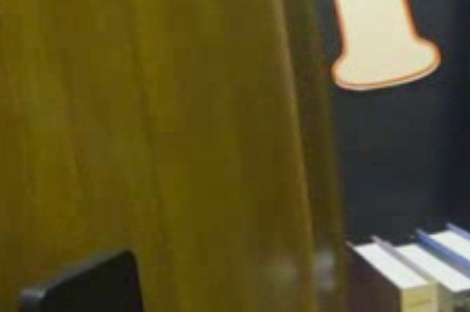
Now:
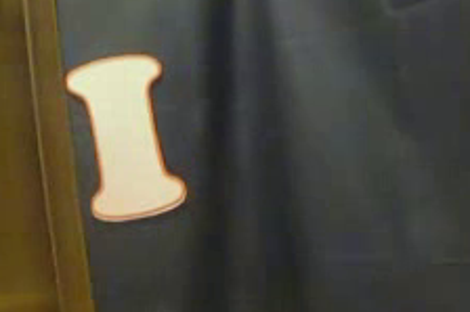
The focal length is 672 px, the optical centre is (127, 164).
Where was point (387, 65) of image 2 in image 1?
out of view
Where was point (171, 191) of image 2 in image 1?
[422, 57]
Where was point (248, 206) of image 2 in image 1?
out of view
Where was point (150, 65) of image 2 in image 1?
out of view
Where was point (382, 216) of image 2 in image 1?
out of view
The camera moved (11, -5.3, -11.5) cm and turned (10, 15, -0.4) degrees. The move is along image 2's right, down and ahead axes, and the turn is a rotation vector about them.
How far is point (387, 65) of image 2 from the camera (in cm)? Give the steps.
Same point in image 1: out of view, so can't triangulate
Depth ≈ 82.7 cm
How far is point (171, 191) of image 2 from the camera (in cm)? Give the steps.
Same point in image 1: (422, 57)
Lens distortion: too large to triangulate
Depth ≈ 118.6 cm
